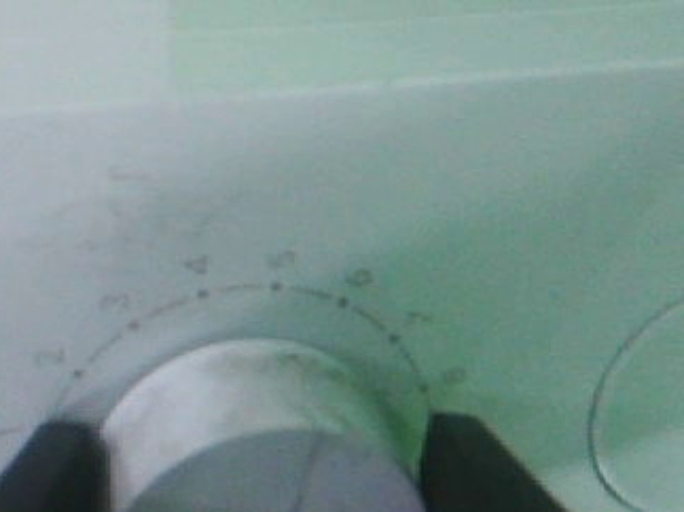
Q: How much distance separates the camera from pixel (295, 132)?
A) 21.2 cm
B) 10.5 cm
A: B)
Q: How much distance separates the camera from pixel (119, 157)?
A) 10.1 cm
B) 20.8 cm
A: A)
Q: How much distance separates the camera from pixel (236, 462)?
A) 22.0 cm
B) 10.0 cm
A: B)
